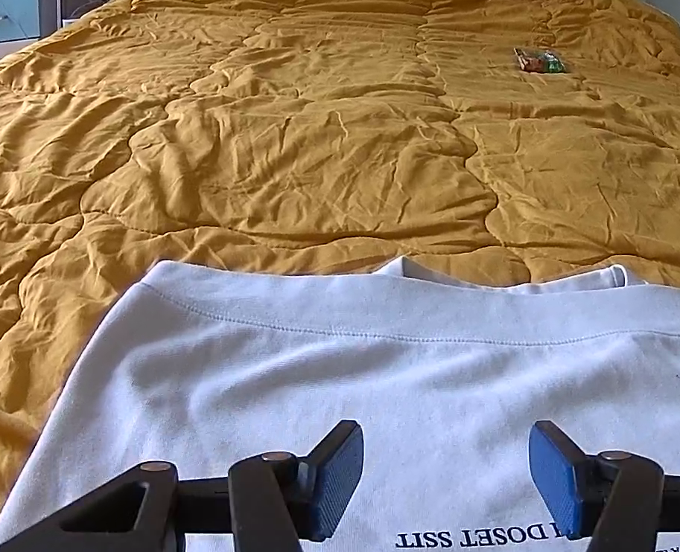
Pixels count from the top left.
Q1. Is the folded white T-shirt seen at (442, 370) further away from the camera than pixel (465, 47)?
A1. Nope

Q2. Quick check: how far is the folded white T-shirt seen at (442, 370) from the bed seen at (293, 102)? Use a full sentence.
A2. The Euclidean distance from the folded white T-shirt seen at (442, 370) to the bed seen at (293, 102) measures 46.6 centimeters.

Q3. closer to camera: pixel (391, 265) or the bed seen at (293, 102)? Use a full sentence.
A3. Of the bed seen at (293, 102) and pixel (391, 265), the one nearer the lens is pixel (391, 265).

